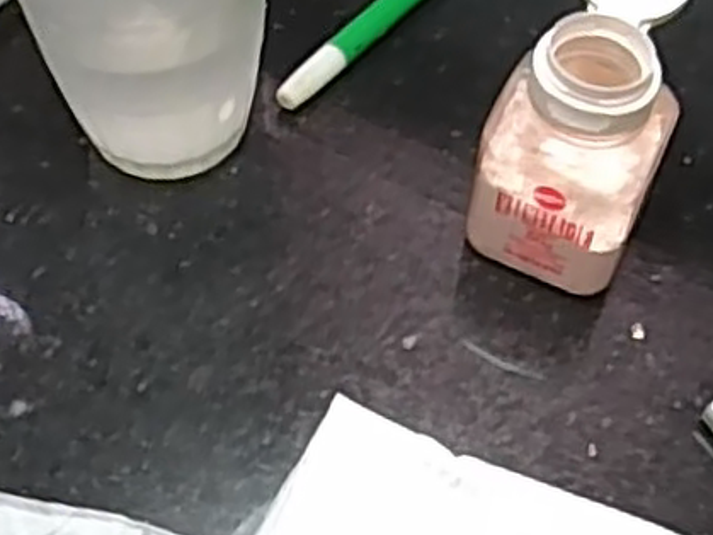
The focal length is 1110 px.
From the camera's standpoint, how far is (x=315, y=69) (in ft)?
1.060

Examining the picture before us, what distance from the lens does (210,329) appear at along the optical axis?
0.928 feet

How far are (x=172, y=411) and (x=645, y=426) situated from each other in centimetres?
11.5

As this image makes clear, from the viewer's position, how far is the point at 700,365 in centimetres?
28.1

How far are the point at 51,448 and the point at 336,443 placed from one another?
2.65 inches

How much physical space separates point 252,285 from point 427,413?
0.057 metres

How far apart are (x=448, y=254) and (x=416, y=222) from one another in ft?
0.044

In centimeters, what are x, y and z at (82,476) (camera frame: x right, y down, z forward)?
(-6.3, 4.7, 26.2)

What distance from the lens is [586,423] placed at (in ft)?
0.890

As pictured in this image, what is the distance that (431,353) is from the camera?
28.1cm

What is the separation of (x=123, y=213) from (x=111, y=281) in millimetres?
22

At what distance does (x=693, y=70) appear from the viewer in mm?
335

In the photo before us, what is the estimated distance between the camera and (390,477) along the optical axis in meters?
0.250

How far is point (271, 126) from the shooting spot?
1.054 ft

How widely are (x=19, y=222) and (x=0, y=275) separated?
1.7 centimetres

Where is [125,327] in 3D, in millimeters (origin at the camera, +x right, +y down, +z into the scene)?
(-58, 15, 283)

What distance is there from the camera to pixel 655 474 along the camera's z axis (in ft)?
0.868

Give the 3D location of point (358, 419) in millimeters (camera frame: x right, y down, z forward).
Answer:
(1, 34, 255)
